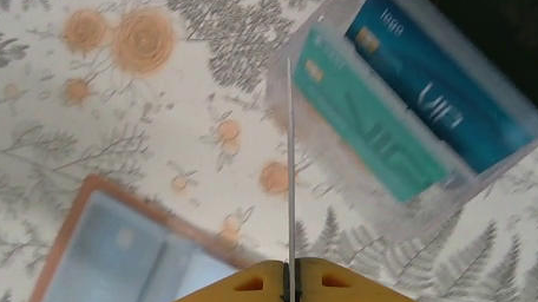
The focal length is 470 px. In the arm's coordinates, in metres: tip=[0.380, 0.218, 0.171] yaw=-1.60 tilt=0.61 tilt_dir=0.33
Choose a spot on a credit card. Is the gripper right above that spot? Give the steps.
Credit card: at (366, 113)
Spot straight below the gripper: (363, 211)
Error right in the picture ≈ 0.007 m
Error up in the picture ≈ 0.047 m
Picture right, in the arm's axes = (cos(yaw), sin(yaw)) = (cos(-1.60), sin(-1.60)) = (-0.029, -1.000)
Picture up, in the arm's axes = (-sin(yaw), cos(yaw)) = (1.000, -0.029)
Move = error right * picture right + error up * picture up = 0.007 * (-0.029, -1.000) + 0.047 * (1.000, -0.029) = (0.047, -0.008) m
Target = tip + move = (0.380, 0.218) + (0.047, -0.008) = (0.427, 0.210) m
Length of the move = sqrt(0.047^2 + (-0.008)^2) = 0.048 m
Lined up (within 0.02 m)? 0.048 >= 0.02, so no
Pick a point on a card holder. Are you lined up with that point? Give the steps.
Card holder: at (124, 271)
Spot straight below the gripper: (363, 211)
Error right in the picture ≈ -0.132 m
Error up in the picture ≈ -0.034 m
Picture right, in the arm's axes = (cos(yaw), sin(yaw)) = (cos(-1.60), sin(-1.60)) = (-0.029, -1.000)
Picture up, in the arm's axes = (-sin(yaw), cos(yaw)) = (1.000, -0.029)
Move = error right * picture right + error up * picture up = -0.132 * (-0.029, -1.000) + (-0.034) * (1.000, -0.029) = (-0.030, 0.133) m
Target = tip + move = (0.380, 0.218) + (-0.030, 0.133) = (0.350, 0.351) m
Length of the move = sqrt((-0.030)^2 + 0.133^2) = 0.136 m
Lined up (within 0.02 m)? 0.136 >= 0.02, so no
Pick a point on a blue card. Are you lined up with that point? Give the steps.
Blue card: at (435, 99)
Spot straight below the gripper: (363, 211)
Error right in the picture ≈ 0.037 m
Error up in the picture ≈ 0.051 m
Picture right, in the arm's axes = (cos(yaw), sin(yaw)) = (cos(-1.60), sin(-1.60)) = (-0.029, -1.000)
Picture up, in the arm's axes = (-sin(yaw), cos(yaw)) = (1.000, -0.029)
Move = error right * picture right + error up * picture up = 0.037 * (-0.029, -1.000) + 0.051 * (1.000, -0.029) = (0.050, -0.038) m
Target = tip + move = (0.380, 0.218) + (0.050, -0.038) = (0.430, 0.180) m
Length of the move = sqrt(0.050^2 + (-0.038)^2) = 0.063 m
Lined up (within 0.02 m)? 0.063 >= 0.02, so no
